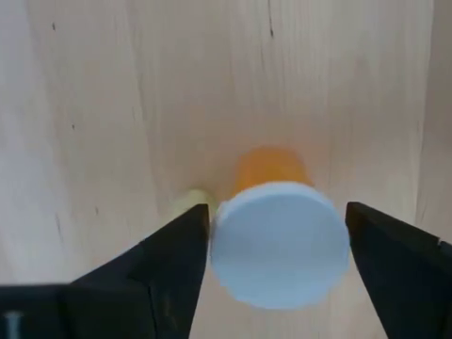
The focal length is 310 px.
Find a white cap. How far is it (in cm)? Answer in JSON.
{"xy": [281, 245], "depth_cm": 9.1}
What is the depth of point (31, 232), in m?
0.169
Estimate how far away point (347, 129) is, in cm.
14.8
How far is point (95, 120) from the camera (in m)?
0.152
